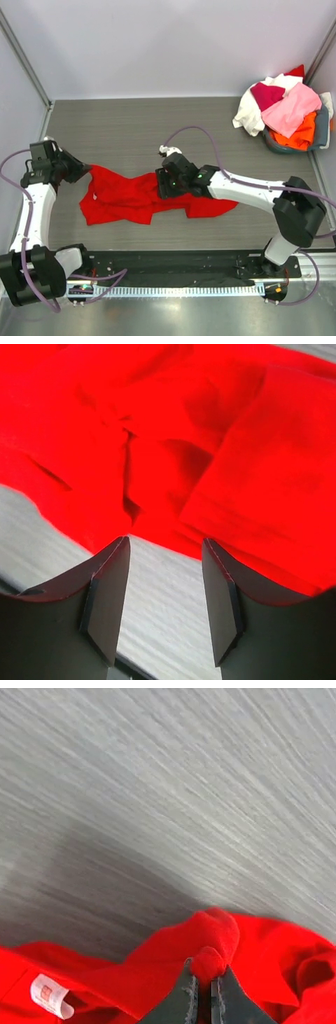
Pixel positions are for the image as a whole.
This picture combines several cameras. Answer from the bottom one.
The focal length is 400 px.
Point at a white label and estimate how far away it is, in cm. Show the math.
Position in the image: (50, 994)
Endpoints: (32, 984), (73, 1009)
Size in the image = √((73 − 32)² + (1009 − 984)²) = 48 px
Actual size ≈ 2.9 cm
Distance = focal length × actual size ÷ size in the image = 400 × 2.9 ÷ 48 = 24.2 cm
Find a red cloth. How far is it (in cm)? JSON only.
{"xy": [209, 962], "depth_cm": 13.1}
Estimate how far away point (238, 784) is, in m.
0.32
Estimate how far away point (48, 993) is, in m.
0.24
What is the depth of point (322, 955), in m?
0.43
